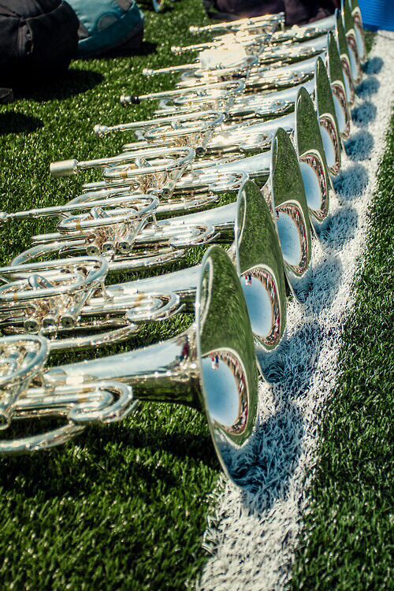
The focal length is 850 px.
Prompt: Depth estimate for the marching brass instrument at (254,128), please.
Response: It's 179 cm away.

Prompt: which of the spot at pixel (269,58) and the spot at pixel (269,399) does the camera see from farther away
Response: The spot at pixel (269,58) is further.

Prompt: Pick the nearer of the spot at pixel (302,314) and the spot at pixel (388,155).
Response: The spot at pixel (302,314) is closer.

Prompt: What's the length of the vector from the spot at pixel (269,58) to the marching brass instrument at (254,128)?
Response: Roughly 62 cm in a straight line.

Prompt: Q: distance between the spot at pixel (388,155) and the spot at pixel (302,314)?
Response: Somewhere around 66 cm.

